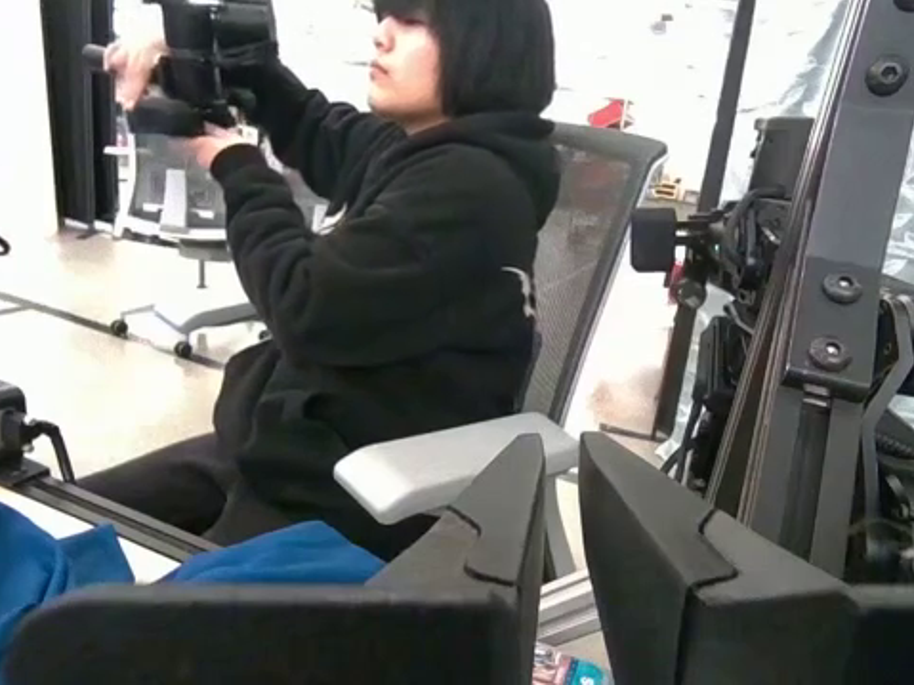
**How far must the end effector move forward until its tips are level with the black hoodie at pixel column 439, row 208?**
Around 43cm forward.

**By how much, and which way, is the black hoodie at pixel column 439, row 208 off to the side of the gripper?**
It comes to 7cm left.

